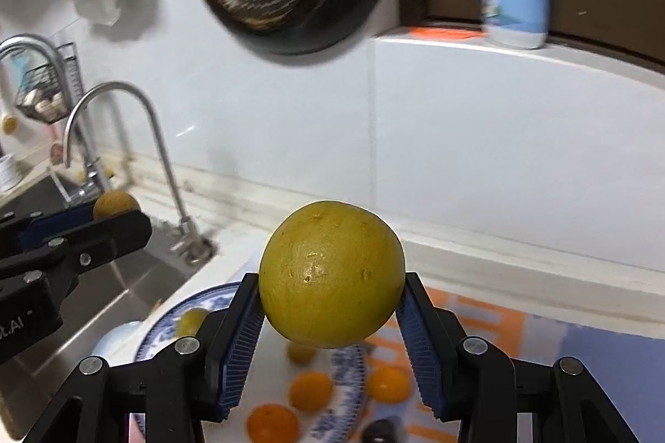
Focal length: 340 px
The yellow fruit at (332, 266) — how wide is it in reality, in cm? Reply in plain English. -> The width across the yellow fruit at (332, 266) works out to 4.6 cm.
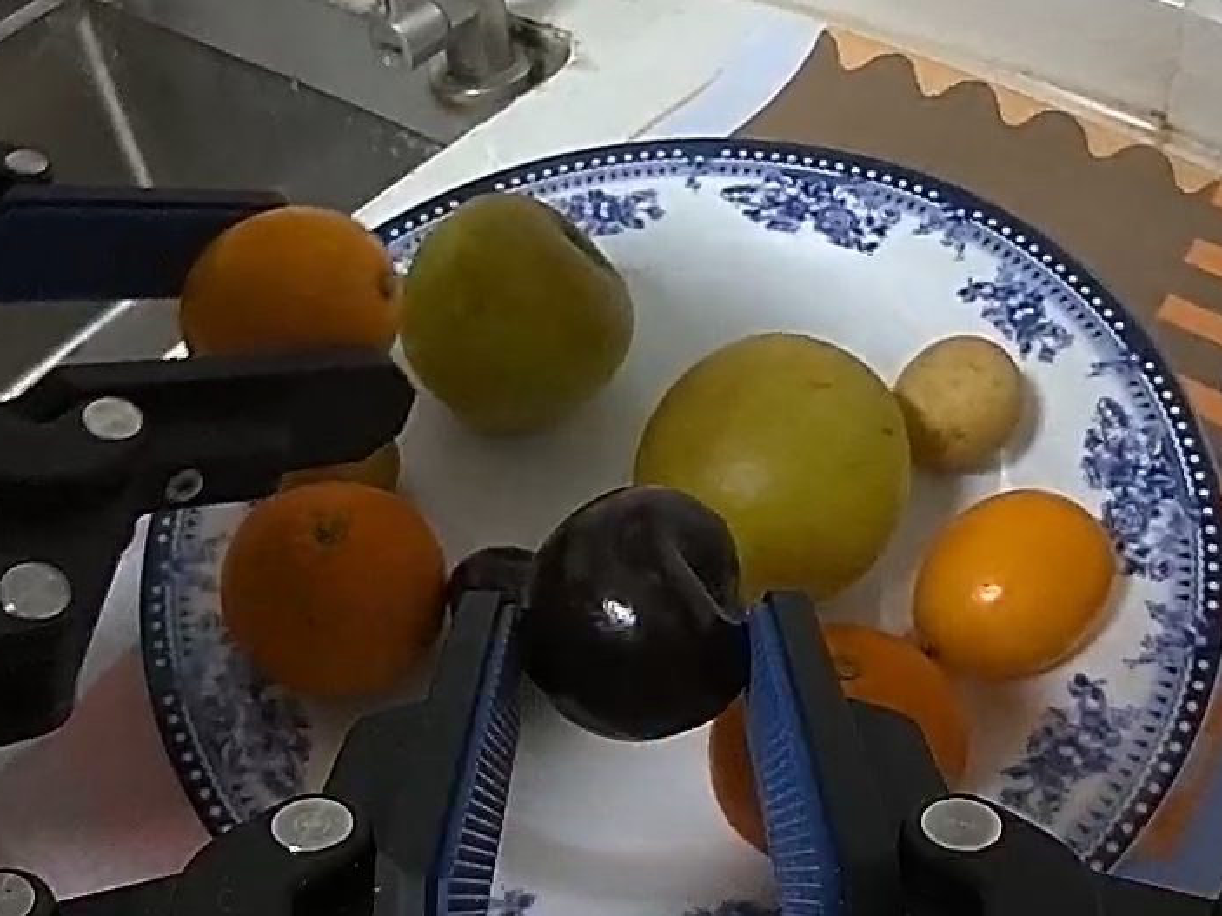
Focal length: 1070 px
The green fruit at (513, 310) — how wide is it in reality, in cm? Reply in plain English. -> The width across the green fruit at (513, 310) works out to 4.7 cm.
